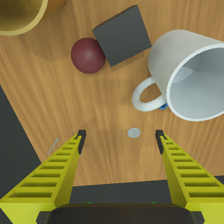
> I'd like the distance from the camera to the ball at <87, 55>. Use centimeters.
17.9 cm
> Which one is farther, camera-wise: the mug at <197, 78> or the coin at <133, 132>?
the coin
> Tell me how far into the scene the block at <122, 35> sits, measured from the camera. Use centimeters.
15.8 cm
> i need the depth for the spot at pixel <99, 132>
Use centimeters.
29.5 cm
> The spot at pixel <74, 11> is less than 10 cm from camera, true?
no
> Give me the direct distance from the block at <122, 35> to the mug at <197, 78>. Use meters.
0.122 m
